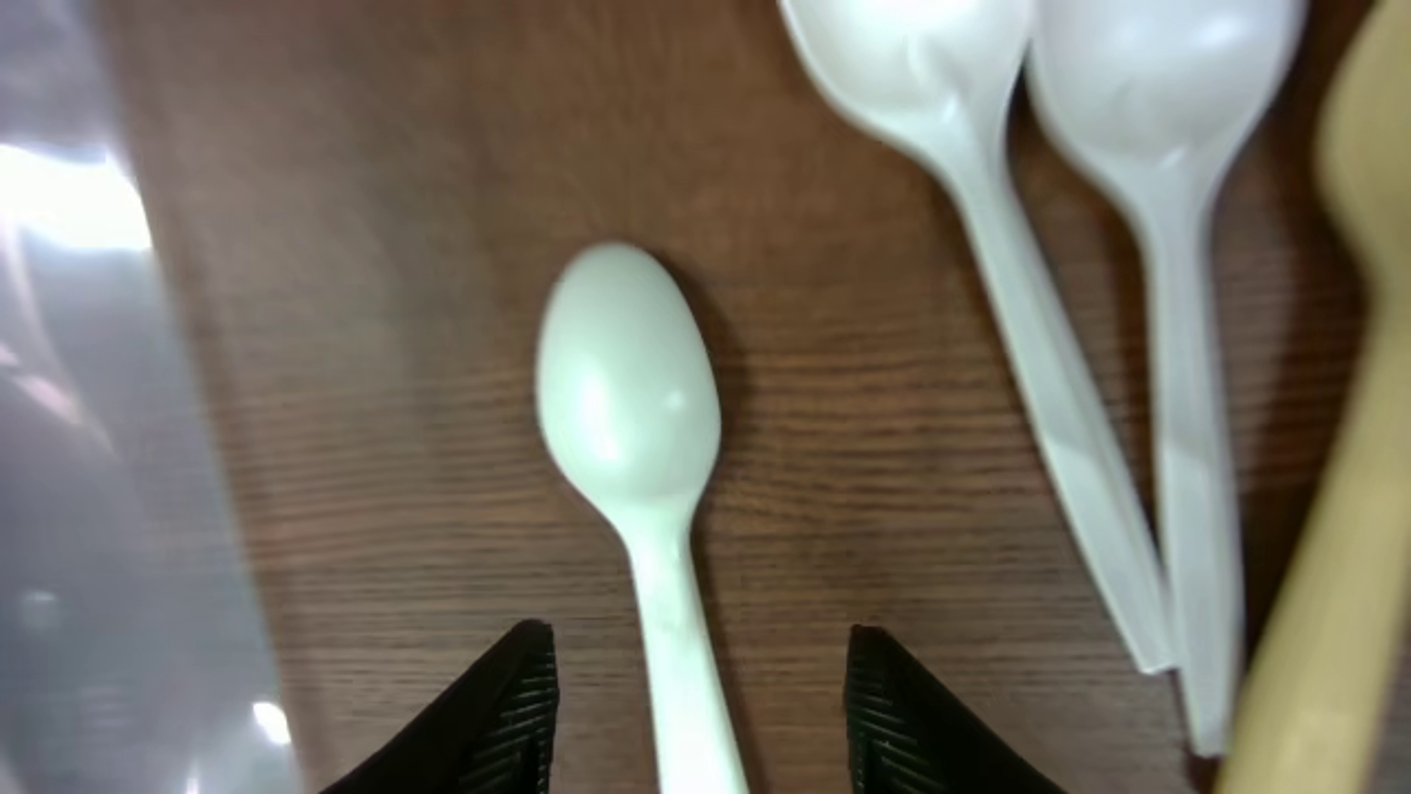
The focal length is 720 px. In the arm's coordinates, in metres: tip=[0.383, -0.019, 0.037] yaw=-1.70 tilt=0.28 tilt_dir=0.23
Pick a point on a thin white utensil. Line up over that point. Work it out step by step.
Thin white utensil: pixel (1154, 69)
Going straight down, the gripper lands at: (723, 529)
Error right in the image ≈ 0.067 m
Error up in the image ≈ 0.082 m
Image right, in the arm's axes = (cos(yaw), sin(yaw)) = (cos(-1.70), sin(-1.70)) = (-0.129, -0.992)
Image up, in the arm's axes = (-sin(yaw), cos(yaw)) = (0.992, -0.129)
Move = error right × image right + error up × image up = 0.067 × (-0.129, -0.992) + 0.082 × (0.992, -0.129) = (0.073, -0.077) m
Target = tip + move = (0.383, -0.019) + (0.073, -0.077) = (0.456, -0.096) m
Length of the move = √(0.073² + (-0.077)²) = 0.106 m
Lined up before the move (within 0.02 m)? 0.106 ≥ 0.02, so no
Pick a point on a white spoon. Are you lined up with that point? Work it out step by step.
White spoon: pixel (629, 404)
Going straight down, the gripper lands at: (723, 529)
Error right in the image ≈ -0.017 m
Error up in the image ≈ 0.027 m
Image right, in the arm's axes = (cos(yaw), sin(yaw)) = (cos(-1.70), sin(-1.70)) = (-0.129, -0.992)
Image up, in the arm's axes = (-sin(yaw), cos(yaw)) = (0.992, -0.129)
Move = error right × image right + error up × image up = -0.017 × (-0.129, -0.992) + 0.027 × (0.992, -0.129) = (0.029, 0.013) m
Target = tip + move = (0.383, -0.019) + (0.029, 0.013) = (0.412, -0.006) m
Length of the move = √(0.029² + 0.013²) = 0.032 m
Lined up (within 0.02 m)? 0.032 ≥ 0.02, so no
